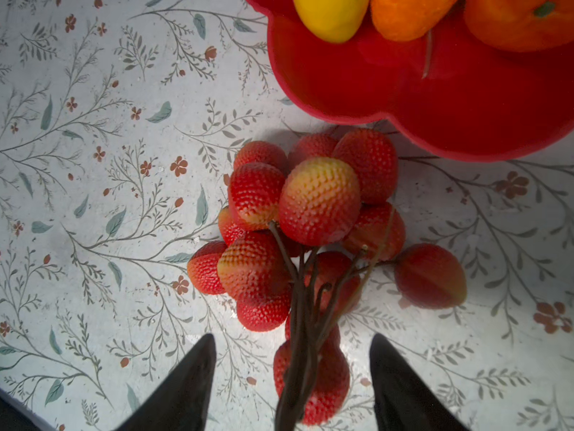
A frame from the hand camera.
Query: Pushing the larger orange fruit seen at x=522, y=26 from its right side in the image, would it travel toward the middle or the edge of the photo? Return JSON.
Result: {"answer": "the middle"}
Query: Swiping on a touchscreen showing this image from the larger orange fruit seen at x=522, y=26 straight over to the yellow elongated fruit seen at x=333, y=18, would the swipe go right or left? Return JSON.
Result: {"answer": "left"}
